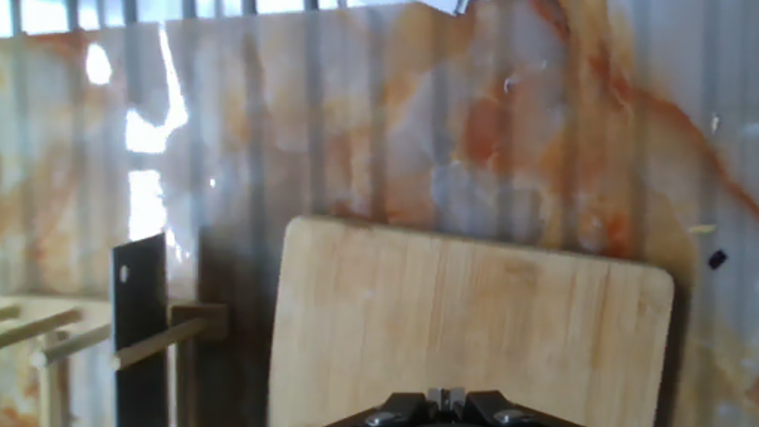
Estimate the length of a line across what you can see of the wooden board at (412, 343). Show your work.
True size ≈ 23.3 cm
Endpoints: (274, 327), (659, 373)
Apparent size = √((659 − 274)² + (373 − 327)²) = 388 px
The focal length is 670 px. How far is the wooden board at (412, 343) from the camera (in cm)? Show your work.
Distance from the camera = focal length × true size ÷ apparent size = 670 × 23.3 ÷ 388 = 40.2 cm
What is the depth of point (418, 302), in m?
0.407
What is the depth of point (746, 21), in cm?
39.0
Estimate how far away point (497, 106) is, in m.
0.409
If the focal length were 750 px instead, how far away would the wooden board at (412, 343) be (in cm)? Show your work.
Distance from the camera = focal length × true size ÷ apparent size = 750 × 23.3 ÷ 388 = 45.0 cm
